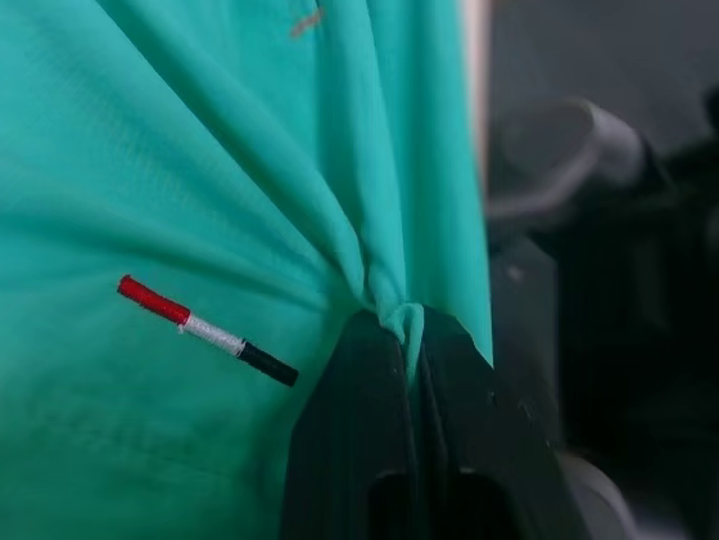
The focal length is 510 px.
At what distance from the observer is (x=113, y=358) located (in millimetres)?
91

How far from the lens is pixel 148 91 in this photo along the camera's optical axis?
3.72 inches

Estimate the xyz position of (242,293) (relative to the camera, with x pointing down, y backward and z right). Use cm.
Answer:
(0.5, -9.8, -2.3)

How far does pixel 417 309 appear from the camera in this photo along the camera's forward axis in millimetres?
87

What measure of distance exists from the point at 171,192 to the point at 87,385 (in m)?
0.038

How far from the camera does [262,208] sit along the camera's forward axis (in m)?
0.099

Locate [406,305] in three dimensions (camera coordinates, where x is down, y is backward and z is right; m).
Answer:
(0.006, -0.089, 0.008)

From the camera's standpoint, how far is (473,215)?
100 mm

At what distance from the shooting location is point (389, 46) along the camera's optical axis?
4.24 inches

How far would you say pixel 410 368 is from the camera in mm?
77

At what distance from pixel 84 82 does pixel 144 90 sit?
12 millimetres

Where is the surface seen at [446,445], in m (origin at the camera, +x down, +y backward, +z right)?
(0.022, -0.063, 0.011)

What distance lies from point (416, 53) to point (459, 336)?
62 mm

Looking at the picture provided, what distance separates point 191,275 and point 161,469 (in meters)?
0.036

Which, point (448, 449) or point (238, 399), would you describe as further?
point (238, 399)

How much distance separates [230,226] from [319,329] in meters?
0.027

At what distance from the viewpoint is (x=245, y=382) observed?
3.67 inches

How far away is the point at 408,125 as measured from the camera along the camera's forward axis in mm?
108

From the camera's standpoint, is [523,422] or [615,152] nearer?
[523,422]

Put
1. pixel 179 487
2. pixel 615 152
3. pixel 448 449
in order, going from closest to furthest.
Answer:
pixel 448 449 < pixel 179 487 < pixel 615 152

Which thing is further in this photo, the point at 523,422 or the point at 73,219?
the point at 73,219

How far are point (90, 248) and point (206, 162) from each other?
0.027 m

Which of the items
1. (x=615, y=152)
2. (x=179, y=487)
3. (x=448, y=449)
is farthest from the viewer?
(x=615, y=152)
